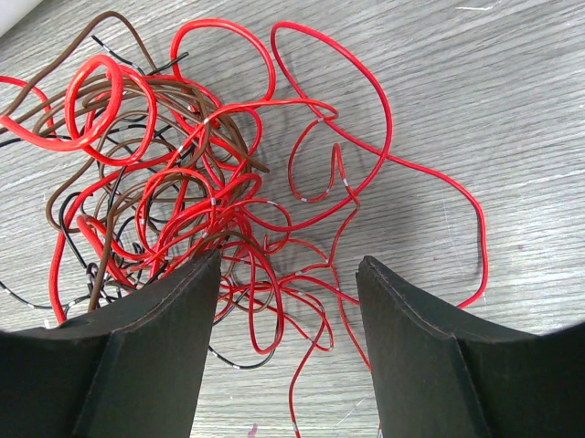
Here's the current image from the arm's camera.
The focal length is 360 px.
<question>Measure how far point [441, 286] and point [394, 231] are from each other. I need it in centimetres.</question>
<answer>About 3.2 centimetres.</answer>
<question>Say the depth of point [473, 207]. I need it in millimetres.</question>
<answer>About 148 millimetres.</answer>
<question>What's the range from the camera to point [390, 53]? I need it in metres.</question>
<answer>About 0.147 metres.</answer>
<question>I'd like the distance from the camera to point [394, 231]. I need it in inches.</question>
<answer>About 6.2 inches.</answer>
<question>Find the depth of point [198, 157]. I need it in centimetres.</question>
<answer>About 15.6 centimetres.</answer>
